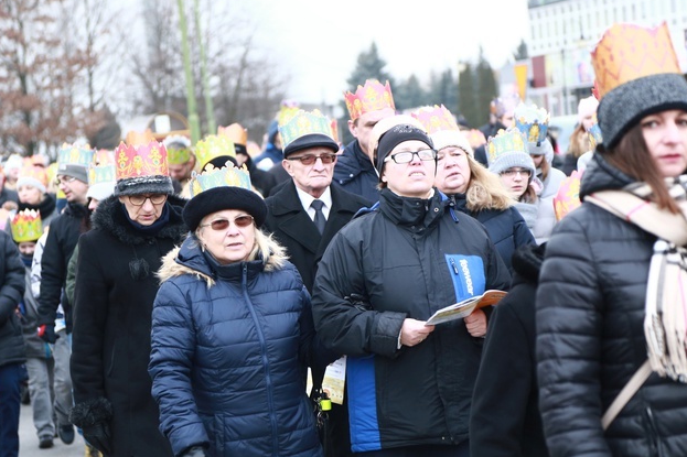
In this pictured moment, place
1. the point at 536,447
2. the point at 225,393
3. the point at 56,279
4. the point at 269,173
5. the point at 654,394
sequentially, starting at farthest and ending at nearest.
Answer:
the point at 269,173 > the point at 56,279 > the point at 225,393 > the point at 536,447 > the point at 654,394

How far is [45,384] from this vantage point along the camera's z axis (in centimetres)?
1121

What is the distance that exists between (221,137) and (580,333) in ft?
22.8

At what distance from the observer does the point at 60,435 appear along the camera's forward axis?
442 inches

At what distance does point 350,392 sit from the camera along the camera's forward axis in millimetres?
5541

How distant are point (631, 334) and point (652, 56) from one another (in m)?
0.74

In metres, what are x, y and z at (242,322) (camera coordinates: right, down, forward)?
(-0.42, 0.39, 5.33)

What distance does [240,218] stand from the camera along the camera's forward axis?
5.59m

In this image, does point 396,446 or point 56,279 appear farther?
point 56,279

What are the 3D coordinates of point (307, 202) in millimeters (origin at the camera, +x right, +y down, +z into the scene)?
(-201, -146, 7094)

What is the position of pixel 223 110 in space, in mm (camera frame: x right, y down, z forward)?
(-5051, -4958, 54032)

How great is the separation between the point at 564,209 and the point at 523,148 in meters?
0.70

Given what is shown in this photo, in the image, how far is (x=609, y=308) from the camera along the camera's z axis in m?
3.30

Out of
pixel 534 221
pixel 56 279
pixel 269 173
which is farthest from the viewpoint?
pixel 269 173

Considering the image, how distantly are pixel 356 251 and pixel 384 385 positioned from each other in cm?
59

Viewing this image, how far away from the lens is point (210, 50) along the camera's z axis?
50237 millimetres

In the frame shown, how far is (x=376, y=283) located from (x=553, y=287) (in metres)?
2.19

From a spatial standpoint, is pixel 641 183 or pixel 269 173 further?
pixel 269 173

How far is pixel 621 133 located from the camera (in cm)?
335

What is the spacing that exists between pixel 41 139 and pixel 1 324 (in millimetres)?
27725

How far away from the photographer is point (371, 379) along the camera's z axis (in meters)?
5.50

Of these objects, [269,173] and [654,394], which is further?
[269,173]

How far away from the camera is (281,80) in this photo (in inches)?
2285
